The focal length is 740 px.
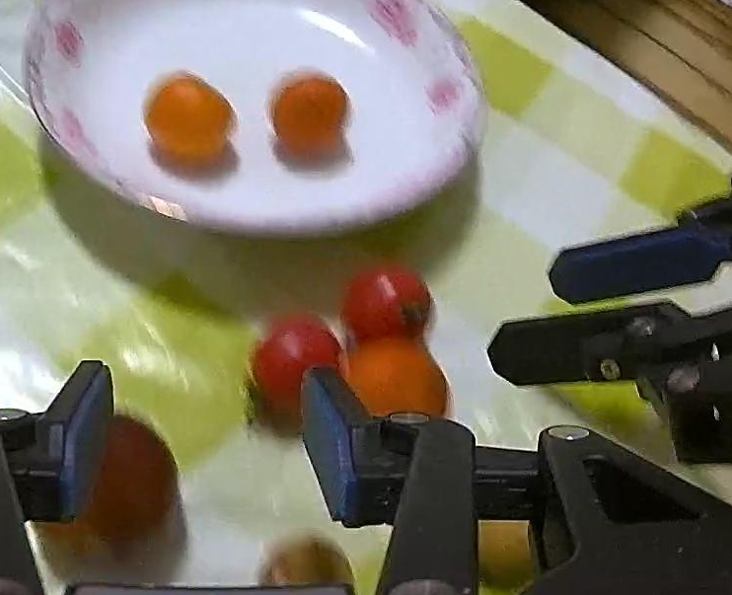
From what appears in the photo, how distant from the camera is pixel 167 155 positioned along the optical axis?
0.865 feet

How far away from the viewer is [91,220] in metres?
0.25

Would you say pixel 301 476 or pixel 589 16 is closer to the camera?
pixel 301 476

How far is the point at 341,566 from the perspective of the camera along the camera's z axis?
0.623 feet

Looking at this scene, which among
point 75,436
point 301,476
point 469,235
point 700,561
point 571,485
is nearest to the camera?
point 700,561

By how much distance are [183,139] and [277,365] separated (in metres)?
0.10

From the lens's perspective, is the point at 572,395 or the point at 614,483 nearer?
the point at 614,483

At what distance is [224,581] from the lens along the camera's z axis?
0.19m

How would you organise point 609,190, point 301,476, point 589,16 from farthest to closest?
1. point 589,16
2. point 609,190
3. point 301,476

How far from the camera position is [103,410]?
0.13 metres

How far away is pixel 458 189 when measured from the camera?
11.80 inches

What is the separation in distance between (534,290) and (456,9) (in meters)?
0.17

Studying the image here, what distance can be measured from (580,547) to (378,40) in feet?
0.94

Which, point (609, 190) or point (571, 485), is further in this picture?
point (609, 190)

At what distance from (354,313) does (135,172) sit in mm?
95

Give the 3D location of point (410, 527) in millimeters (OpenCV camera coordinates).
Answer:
(6, 26, 82)

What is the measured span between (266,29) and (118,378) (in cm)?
18.1

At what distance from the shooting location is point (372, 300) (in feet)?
0.75

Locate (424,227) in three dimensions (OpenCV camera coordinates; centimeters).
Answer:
(2.3, -2.7, 28.4)

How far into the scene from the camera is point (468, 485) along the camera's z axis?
9.3 cm

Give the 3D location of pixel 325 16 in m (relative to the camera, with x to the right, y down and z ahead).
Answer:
(-0.016, -0.131, 0.325)

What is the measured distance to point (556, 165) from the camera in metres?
0.32

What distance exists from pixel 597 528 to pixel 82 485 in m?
0.08
